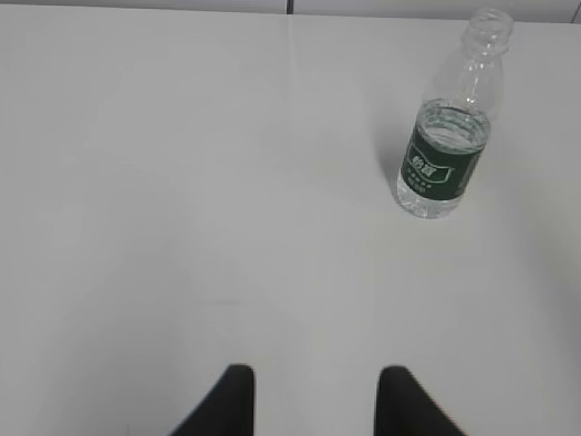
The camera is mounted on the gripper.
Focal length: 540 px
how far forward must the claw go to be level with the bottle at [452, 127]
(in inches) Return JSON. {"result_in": 12.3}
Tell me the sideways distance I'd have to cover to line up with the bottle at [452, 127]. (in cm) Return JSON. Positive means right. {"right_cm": 10.1}
